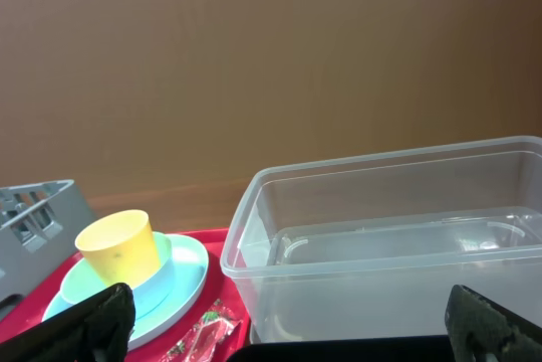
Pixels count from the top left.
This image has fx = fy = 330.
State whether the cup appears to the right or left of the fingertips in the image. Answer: left
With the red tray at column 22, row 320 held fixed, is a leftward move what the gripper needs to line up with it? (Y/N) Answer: Y
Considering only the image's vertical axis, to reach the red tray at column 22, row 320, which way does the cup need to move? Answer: down
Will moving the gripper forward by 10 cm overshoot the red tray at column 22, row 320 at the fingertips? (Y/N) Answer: N
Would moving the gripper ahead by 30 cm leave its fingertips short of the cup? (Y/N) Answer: N
